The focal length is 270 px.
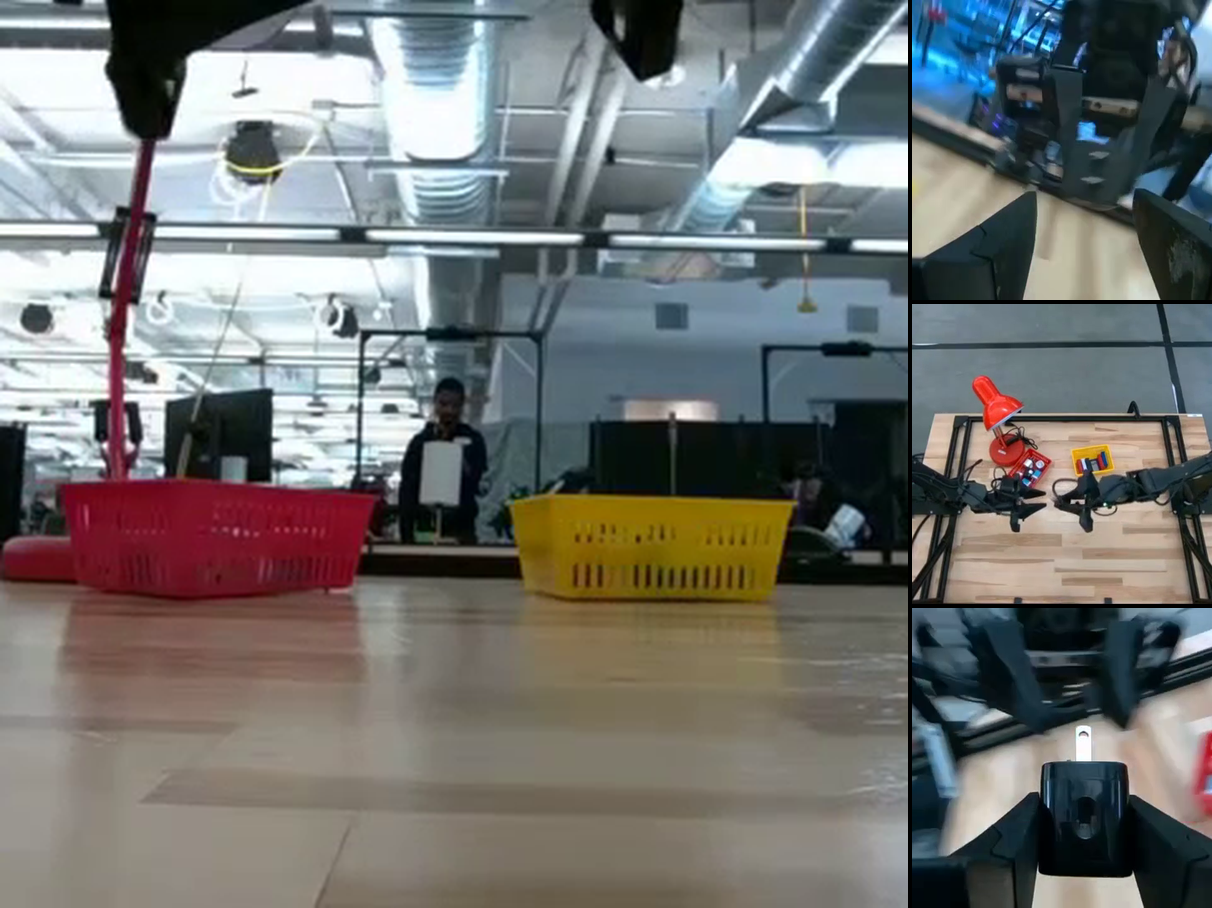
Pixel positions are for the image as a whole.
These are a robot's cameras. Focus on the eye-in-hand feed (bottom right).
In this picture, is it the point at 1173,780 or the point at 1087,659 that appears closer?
the point at 1087,659

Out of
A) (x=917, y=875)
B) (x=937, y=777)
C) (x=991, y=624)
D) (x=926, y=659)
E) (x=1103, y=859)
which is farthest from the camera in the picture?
(x=937, y=777)

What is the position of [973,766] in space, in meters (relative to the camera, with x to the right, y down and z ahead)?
(-0.189, 0.019, 0.572)

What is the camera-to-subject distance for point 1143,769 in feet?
1.420

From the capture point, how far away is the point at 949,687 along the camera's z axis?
186mm

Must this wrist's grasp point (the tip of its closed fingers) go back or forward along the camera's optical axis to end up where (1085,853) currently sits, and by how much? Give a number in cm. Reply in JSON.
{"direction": "back", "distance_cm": 2.3}

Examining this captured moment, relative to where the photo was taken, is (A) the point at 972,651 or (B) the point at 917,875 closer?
(B) the point at 917,875

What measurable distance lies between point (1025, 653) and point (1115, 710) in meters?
0.058

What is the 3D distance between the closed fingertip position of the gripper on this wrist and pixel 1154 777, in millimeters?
337

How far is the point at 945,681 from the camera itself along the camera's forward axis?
7.27 inches

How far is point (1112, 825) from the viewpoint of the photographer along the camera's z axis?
3.43 inches

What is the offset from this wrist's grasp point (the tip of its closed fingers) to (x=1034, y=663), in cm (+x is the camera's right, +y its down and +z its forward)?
(-2.8, -8.5, 7.9)

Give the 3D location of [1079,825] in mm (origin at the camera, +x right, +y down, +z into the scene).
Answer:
(6, 22, 88)

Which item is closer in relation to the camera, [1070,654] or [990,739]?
[1070,654]

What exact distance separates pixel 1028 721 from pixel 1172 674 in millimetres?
510

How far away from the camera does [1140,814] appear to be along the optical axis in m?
0.086

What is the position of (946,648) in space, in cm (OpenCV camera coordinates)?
(-7.3, -6.9, 16.9)

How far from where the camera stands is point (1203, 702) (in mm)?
496

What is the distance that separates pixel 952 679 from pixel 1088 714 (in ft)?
1.323

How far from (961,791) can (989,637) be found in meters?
0.433

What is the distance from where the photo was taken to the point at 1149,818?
0.082 m

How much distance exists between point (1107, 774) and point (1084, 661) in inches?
4.97

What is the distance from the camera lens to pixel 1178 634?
195 mm

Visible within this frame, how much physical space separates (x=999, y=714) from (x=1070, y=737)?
215 millimetres

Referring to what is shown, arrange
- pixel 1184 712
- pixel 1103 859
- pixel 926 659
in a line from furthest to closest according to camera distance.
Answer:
pixel 1184 712, pixel 926 659, pixel 1103 859

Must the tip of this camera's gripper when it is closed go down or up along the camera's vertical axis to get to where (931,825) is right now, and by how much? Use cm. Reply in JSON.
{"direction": "down", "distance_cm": 10.4}

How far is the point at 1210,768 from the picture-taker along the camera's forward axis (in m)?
0.370
